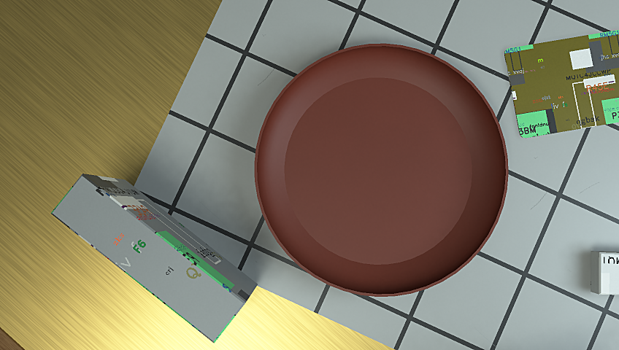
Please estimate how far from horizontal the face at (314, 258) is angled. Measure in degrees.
34 degrees

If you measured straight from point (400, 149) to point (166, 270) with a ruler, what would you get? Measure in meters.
0.148m

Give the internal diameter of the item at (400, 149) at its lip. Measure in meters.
0.138m

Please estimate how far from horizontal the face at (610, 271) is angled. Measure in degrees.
0 degrees

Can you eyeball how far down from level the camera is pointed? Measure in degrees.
87 degrees

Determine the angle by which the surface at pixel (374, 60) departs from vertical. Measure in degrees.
54 degrees

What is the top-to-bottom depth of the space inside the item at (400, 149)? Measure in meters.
0.014m

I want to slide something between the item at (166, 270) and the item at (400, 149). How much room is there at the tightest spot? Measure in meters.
0.025m

